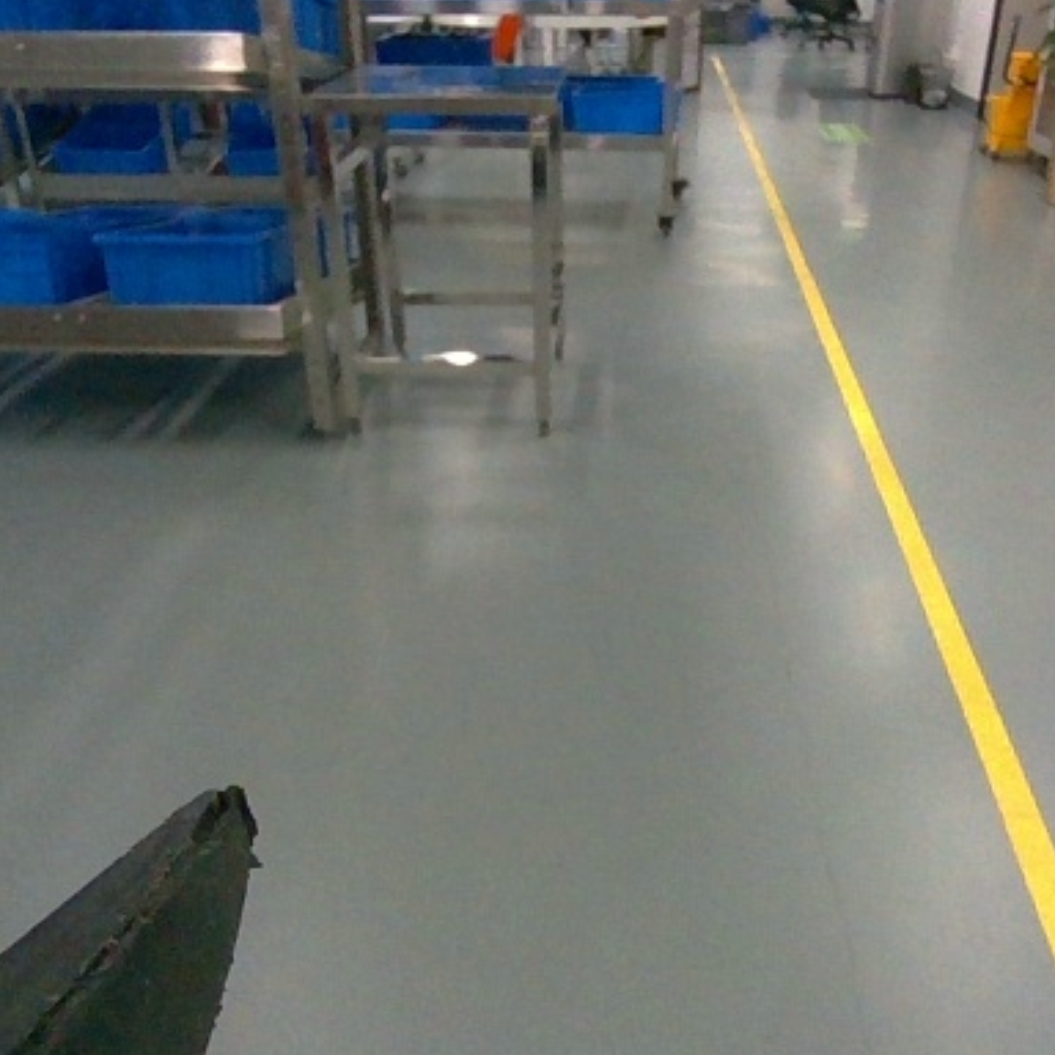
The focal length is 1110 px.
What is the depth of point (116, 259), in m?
2.359
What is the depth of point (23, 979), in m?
0.073
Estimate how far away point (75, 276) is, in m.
2.515
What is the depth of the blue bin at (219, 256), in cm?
232.3
